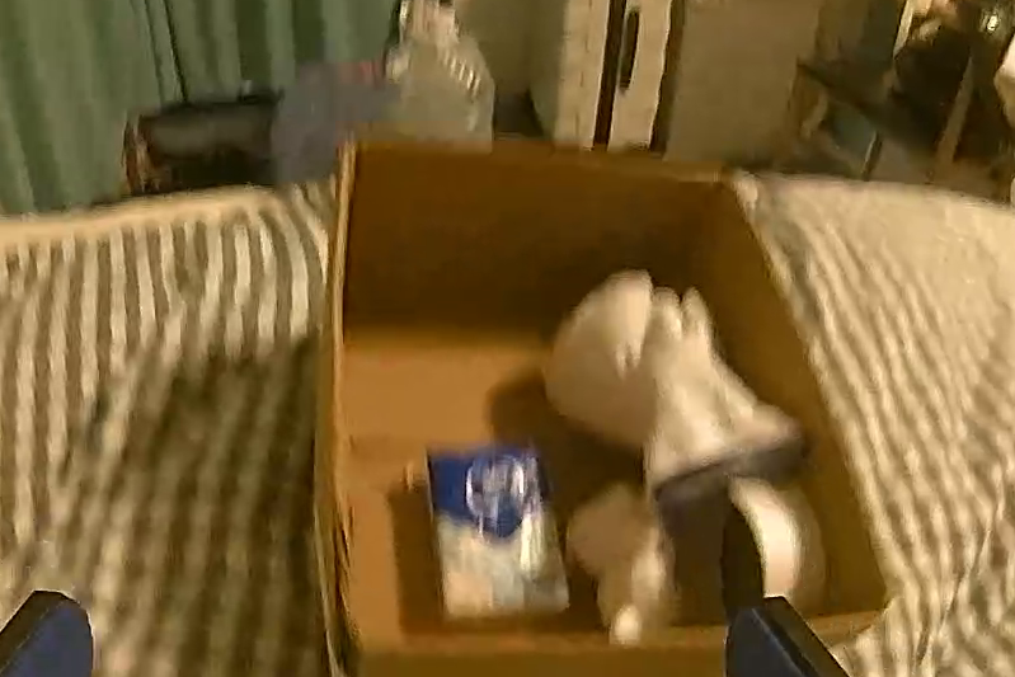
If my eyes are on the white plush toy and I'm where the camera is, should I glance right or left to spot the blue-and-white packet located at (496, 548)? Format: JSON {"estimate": "left"}
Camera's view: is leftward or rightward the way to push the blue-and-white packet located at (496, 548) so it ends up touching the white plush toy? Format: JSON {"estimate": "rightward"}
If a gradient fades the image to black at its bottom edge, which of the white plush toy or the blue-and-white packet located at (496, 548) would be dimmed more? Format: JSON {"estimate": "the blue-and-white packet"}
